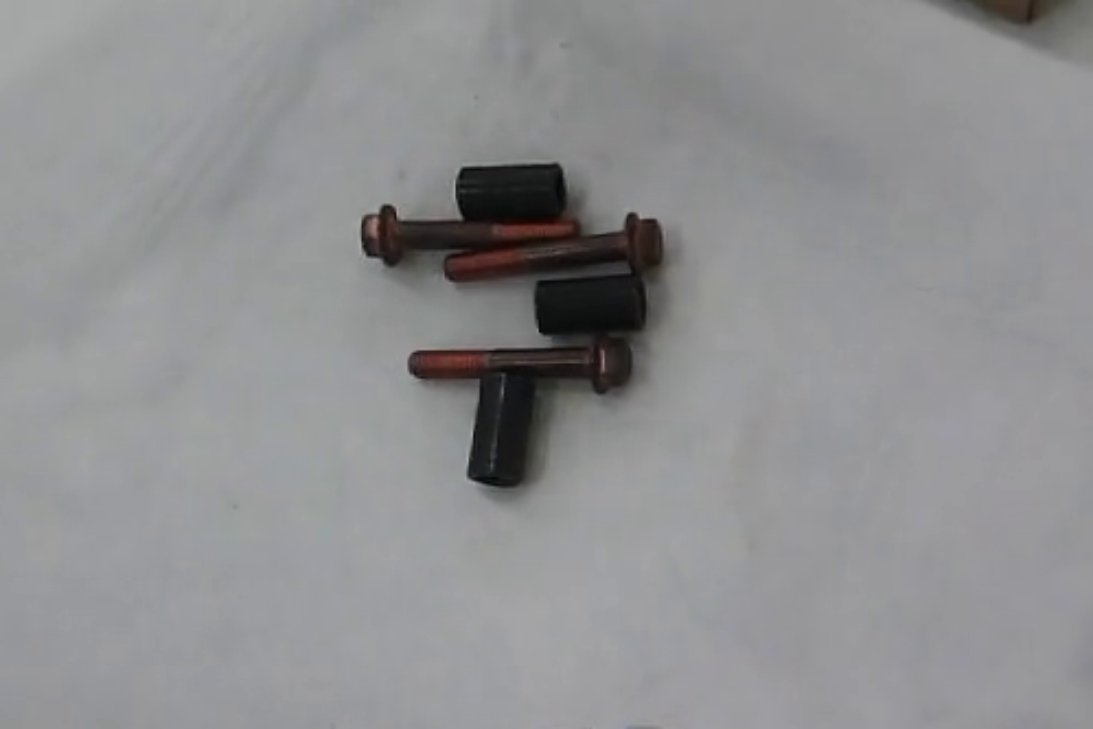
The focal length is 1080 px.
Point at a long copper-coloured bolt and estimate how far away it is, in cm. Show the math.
Position in the image: (638, 246)
Edge pixels: (464, 251), (663, 241)
Span in the image = √((663 - 464)² + (251 - 241)²) = 199 px
True span ≈ 6.7 cm
Depth = focal length × true span / span in the image = 1080 × 6.7 / 199 = 36.4 cm
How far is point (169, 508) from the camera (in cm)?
36.2
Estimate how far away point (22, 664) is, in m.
0.36
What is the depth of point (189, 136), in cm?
39.1
